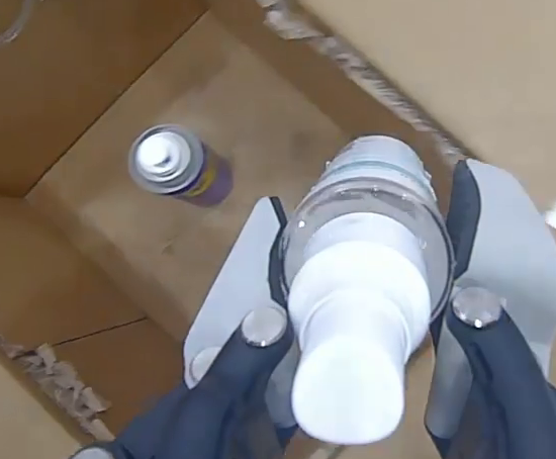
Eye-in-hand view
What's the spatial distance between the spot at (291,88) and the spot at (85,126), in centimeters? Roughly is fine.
17

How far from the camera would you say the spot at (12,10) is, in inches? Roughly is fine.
12

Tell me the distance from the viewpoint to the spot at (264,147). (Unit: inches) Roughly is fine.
16

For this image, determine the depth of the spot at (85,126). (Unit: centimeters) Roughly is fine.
42

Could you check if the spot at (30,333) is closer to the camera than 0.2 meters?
No

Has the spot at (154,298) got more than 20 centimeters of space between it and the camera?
Yes

